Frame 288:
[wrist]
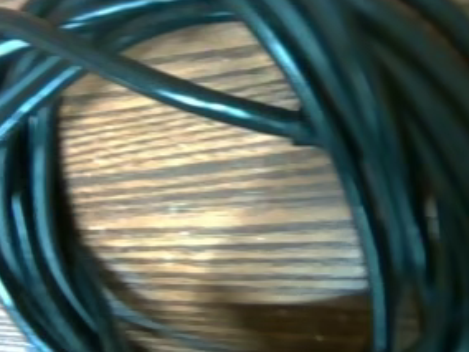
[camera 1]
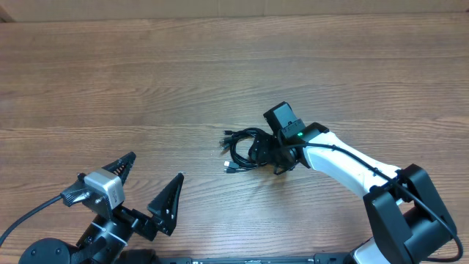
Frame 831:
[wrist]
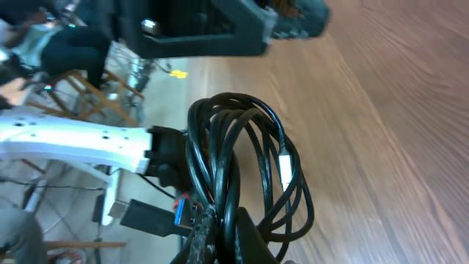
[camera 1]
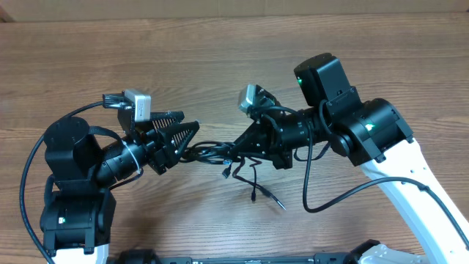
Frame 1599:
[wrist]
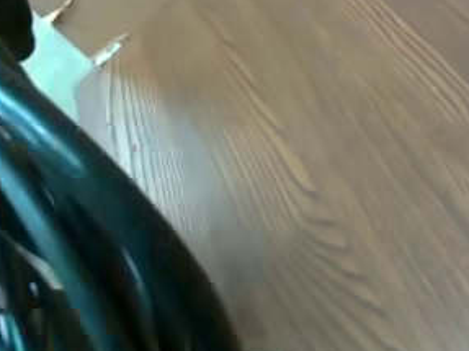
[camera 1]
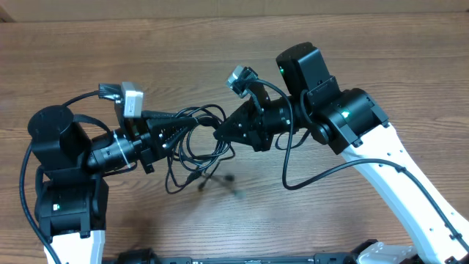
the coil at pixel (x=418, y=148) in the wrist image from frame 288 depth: 80 mm
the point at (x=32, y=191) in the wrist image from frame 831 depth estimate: 2108 mm
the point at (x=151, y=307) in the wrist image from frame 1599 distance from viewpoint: 72 mm
